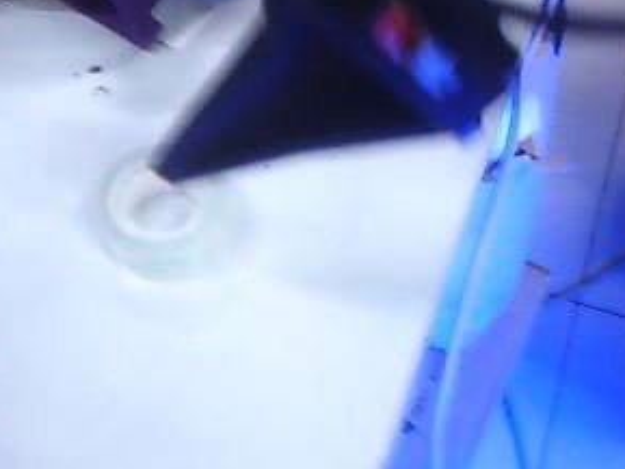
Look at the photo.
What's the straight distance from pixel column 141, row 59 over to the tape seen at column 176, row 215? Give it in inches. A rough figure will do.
3 inches
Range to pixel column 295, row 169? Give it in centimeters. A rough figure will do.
36 centimeters
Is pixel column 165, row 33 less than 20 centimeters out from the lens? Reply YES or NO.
NO
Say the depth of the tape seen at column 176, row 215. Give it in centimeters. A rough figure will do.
35 centimeters
